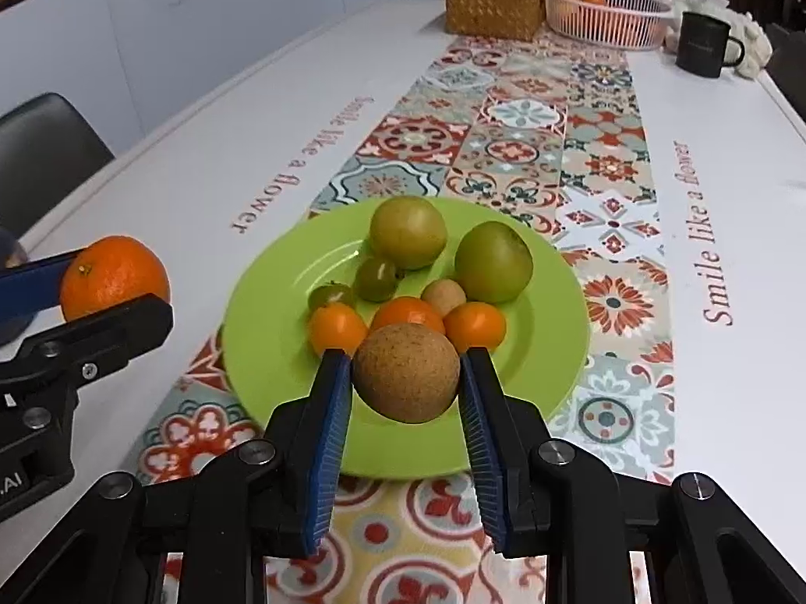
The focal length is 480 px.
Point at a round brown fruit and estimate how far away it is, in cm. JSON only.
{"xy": [404, 365], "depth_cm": 11.1}
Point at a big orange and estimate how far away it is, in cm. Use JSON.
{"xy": [118, 267], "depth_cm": 14.0}
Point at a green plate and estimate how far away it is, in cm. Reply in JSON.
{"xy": [270, 362], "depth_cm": 26.1}
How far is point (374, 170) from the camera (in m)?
0.445
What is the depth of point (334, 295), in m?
0.279
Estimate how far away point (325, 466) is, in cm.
7.8
